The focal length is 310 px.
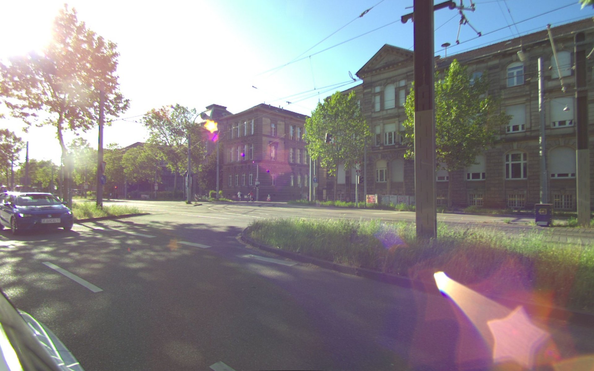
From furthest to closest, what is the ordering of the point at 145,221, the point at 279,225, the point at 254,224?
the point at 145,221 > the point at 254,224 > the point at 279,225

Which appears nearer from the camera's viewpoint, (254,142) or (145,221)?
(145,221)

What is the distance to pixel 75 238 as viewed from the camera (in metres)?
9.97

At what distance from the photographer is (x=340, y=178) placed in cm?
4463

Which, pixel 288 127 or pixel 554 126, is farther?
pixel 288 127

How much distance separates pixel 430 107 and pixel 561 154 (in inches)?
1197

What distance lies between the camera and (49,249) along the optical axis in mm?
7921

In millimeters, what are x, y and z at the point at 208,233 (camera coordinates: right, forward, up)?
(-2881, 10643, -1649)

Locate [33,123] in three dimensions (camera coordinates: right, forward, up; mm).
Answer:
(-16766, 20010, 3863)

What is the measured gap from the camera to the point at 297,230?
846 centimetres

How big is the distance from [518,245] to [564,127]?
29820 mm

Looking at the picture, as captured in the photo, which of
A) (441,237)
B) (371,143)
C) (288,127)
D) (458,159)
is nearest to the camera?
(441,237)

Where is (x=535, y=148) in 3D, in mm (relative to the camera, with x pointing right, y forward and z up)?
(22762, 28945, 3313)

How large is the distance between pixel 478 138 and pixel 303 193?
4291 cm

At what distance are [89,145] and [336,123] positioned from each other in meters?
54.5

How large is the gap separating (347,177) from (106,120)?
99.0 feet

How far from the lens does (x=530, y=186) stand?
2916cm

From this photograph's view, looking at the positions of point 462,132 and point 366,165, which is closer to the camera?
point 462,132

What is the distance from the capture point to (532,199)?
95.0 ft

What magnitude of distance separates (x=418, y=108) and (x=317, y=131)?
2790 centimetres

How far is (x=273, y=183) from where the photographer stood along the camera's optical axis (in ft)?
193

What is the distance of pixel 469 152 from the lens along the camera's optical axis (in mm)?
26433

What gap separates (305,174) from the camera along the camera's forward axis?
216 ft
